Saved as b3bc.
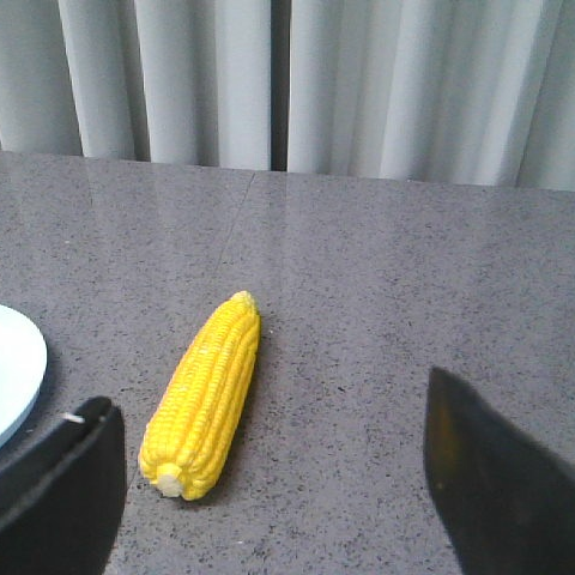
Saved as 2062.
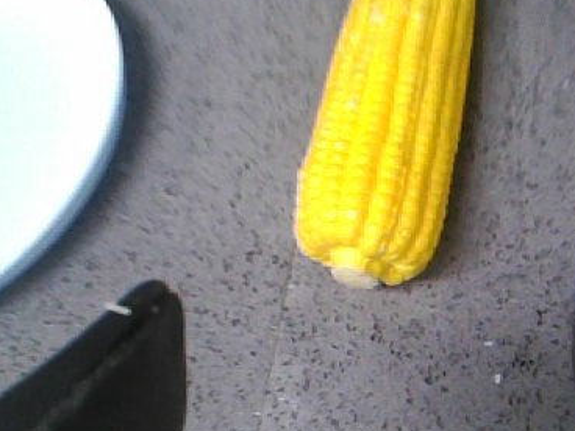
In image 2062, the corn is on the right.
